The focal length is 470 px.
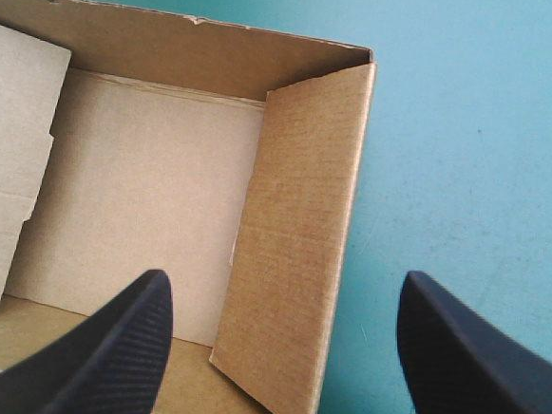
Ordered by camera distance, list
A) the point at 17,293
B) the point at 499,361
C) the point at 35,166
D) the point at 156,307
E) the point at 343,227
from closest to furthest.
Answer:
the point at 499,361
the point at 156,307
the point at 343,227
the point at 35,166
the point at 17,293

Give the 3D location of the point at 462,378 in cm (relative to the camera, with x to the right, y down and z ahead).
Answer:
(3.3, 3.0, 8.6)

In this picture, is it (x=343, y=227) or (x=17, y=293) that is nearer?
(x=343, y=227)

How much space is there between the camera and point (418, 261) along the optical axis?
0.321m

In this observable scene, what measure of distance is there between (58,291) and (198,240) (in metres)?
0.109

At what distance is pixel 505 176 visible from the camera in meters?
0.320

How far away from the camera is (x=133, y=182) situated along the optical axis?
1.149 feet

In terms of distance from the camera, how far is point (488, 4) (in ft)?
1.088

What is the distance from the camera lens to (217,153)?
34.5 cm

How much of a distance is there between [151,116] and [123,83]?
3.5 centimetres

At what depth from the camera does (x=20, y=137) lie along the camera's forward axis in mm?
286

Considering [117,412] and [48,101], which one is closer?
[117,412]

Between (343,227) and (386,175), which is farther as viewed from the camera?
(386,175)

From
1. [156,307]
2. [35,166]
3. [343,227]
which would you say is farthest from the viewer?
[35,166]

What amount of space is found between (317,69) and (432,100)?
0.361ft

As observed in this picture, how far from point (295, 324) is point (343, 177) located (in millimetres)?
74

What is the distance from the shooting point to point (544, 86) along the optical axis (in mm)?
322

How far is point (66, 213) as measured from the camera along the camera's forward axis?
13.94 inches

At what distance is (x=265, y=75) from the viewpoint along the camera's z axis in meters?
0.290

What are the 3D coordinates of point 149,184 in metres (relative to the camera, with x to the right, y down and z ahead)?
(-0.094, -0.017, 0.349)

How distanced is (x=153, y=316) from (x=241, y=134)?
25.0 cm

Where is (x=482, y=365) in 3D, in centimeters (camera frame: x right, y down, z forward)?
(3.4, 2.6, 7.9)

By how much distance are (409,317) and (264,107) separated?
0.840 feet
